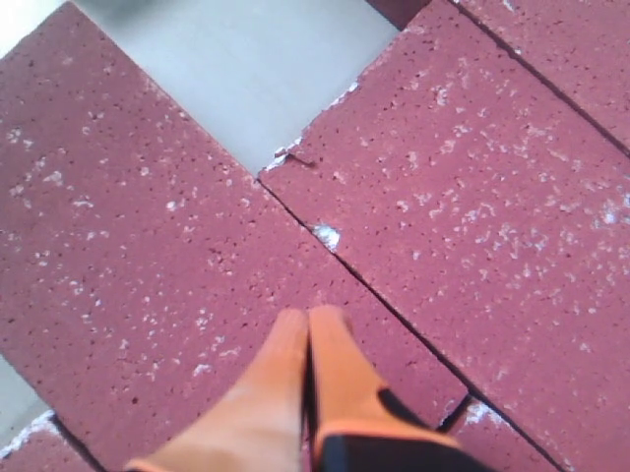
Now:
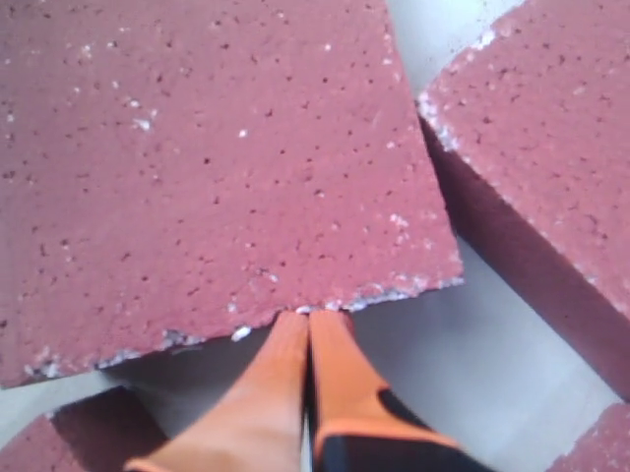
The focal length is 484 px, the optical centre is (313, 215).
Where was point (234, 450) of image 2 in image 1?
on the gripper
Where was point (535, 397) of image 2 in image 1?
[368, 50]
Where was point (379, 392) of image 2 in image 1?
on the gripper
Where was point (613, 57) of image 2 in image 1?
out of view
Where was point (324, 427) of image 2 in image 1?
on the gripper
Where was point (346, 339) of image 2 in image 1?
on the gripper
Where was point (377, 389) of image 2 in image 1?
on the gripper
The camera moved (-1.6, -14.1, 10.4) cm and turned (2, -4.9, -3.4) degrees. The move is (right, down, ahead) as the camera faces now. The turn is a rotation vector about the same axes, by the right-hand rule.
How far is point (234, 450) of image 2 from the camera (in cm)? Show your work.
Same point in image 1: it moves with the camera, so can't triangulate
Depth by eye ≈ 6.2 cm
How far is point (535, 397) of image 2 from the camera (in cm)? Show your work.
Same point in image 1: (368, 50)
Lens distortion: small
Corrected for the turn = (368, 50) rotated by (-2, 4.9, 3.4) degrees = (419, 71)
Parallax in y = 71 - 397 = -326 px
Pixels from centre = 71 - 215 = -144 px
Depth = (focal length * move down - pixels from centre * move ahead) / parallax = (484 * (-14.1) - (-144) * 10.4) / (-326) = (-6824.4 - (-1497.6)) / (-326) = -5326.8 / (-326) = 16.3 cm
